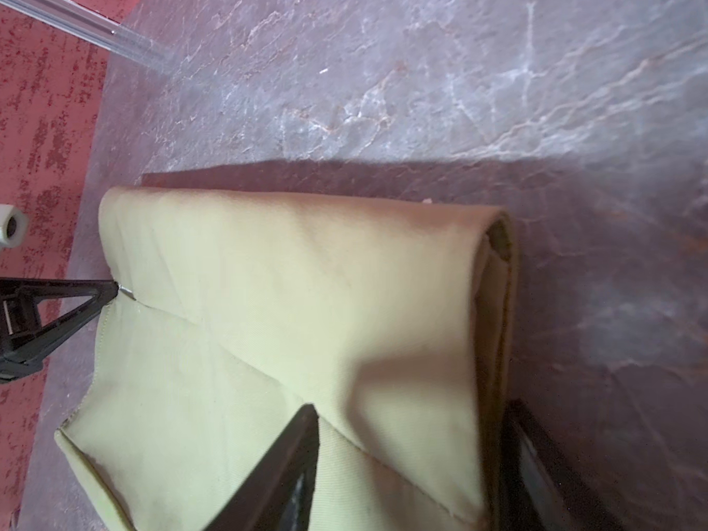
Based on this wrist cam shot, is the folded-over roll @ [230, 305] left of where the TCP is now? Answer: Yes.
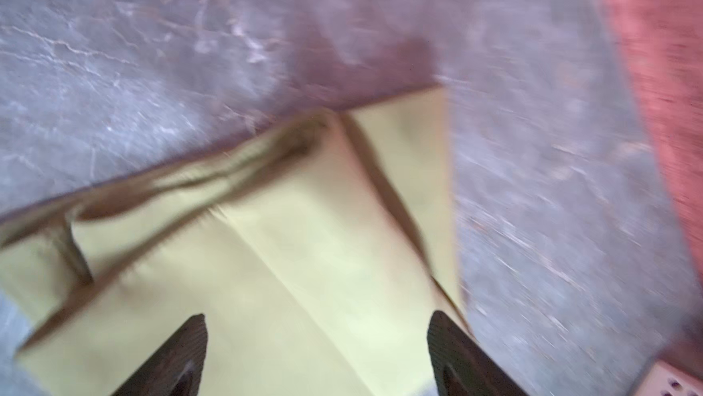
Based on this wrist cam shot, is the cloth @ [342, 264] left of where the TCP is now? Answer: No.
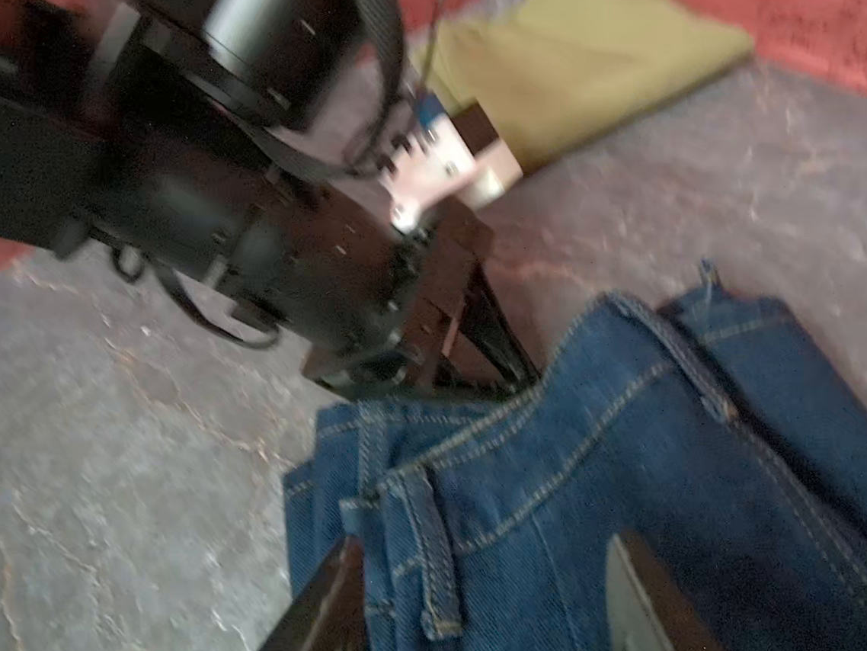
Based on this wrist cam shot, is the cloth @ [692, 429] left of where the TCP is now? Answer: No.
